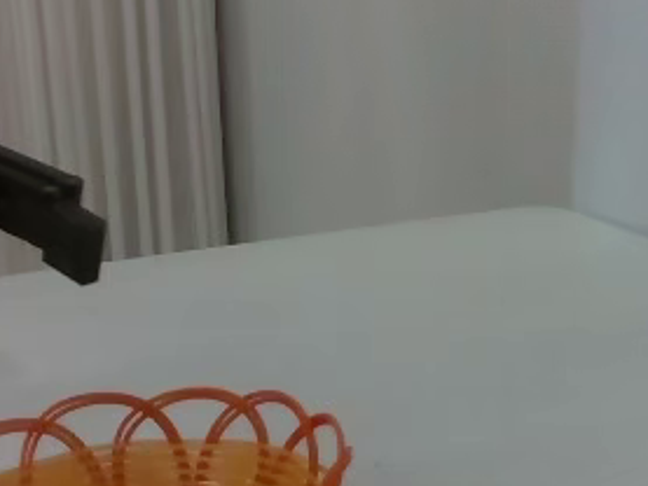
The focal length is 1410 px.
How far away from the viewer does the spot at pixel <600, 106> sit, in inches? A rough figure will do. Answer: 37 inches
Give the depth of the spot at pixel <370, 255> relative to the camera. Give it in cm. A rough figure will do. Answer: 84 centimeters
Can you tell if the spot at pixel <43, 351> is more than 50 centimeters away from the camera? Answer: Yes
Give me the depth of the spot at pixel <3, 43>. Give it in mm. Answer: 1673 millimeters
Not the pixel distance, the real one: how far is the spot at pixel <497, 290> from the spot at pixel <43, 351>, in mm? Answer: 247 millimeters
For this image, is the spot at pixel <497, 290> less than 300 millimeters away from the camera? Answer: No
